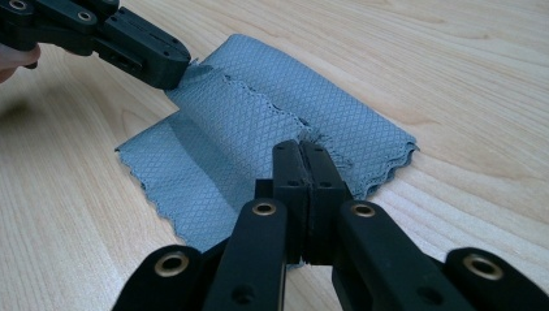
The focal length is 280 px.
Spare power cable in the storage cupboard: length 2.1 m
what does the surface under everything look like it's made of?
It looks like light wood or a wood-effect laminate.
For this image, is the camera closer to the spot at [228, 147] or not, when compared with the spot at [262, 190]? Return a boolean.
False
camera to the spot at [214, 180] distance pls
15.0 cm
how far away is the spot at [255, 212] from the camera in this shot
6.8 cm
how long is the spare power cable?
2.1 m
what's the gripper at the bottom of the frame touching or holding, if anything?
a blue-grey cloth
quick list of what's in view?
two black grippers, folded blue-grey cloth, wood-look tabletop, bit of a hand
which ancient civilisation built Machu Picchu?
Machu Picchu was built by the Inca in the 15th century, so it isn't strictly ancient.
